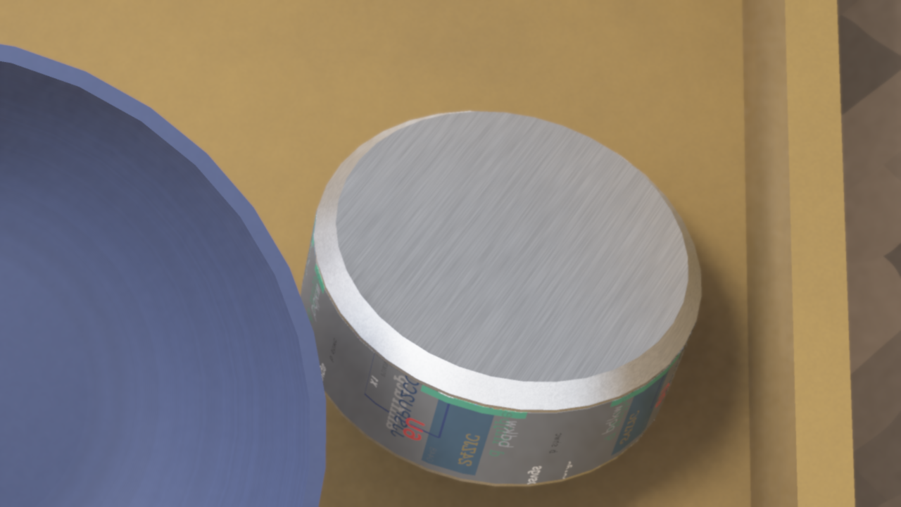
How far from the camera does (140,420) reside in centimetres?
44.4

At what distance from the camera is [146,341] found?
0.44 m

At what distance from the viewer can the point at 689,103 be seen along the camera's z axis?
0.54 m

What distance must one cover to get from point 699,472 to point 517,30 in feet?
0.39

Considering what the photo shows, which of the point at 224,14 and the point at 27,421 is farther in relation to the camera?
the point at 224,14

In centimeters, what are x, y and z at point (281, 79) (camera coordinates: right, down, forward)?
(-4.1, -4.2, 54.3)

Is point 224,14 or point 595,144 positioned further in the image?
point 224,14

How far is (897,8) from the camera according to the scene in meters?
0.55

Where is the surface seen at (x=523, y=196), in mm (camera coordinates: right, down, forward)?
(16, -12, 485)

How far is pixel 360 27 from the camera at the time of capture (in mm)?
548

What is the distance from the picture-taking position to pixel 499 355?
454mm

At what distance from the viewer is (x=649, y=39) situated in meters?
0.55

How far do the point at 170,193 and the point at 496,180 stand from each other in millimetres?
94

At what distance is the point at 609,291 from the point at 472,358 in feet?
0.12

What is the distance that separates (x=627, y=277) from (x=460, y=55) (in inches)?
3.77

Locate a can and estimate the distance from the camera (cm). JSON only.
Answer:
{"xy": [498, 297], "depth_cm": 46.4}

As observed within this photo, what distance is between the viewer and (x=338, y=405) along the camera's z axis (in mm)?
475

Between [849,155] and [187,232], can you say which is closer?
[187,232]
